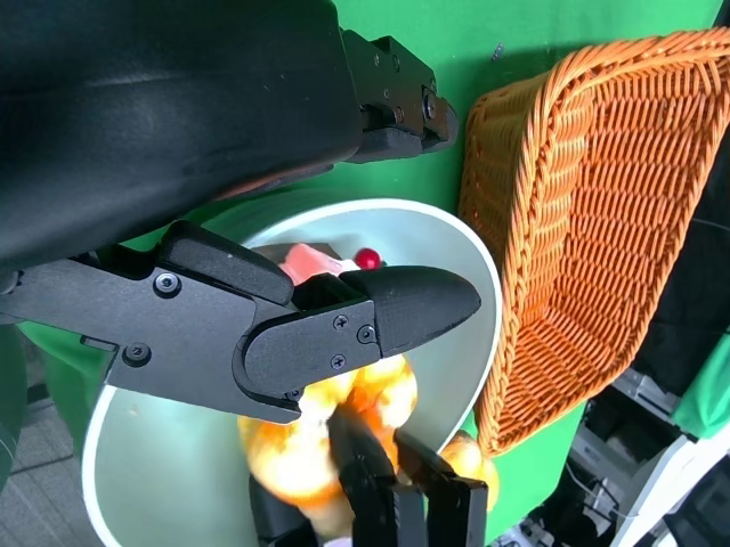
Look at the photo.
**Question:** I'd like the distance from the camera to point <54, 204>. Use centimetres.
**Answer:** Maybe 6.3 centimetres.

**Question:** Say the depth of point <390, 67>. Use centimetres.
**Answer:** That's 13.9 centimetres.

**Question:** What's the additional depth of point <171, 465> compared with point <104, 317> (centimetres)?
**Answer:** Point <171, 465> is farther by 13.7 centimetres.

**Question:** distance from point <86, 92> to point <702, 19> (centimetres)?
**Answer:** Roughly 48.0 centimetres in a straight line.

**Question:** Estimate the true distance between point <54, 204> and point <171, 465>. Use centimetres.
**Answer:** Estimated: 20.3 centimetres.

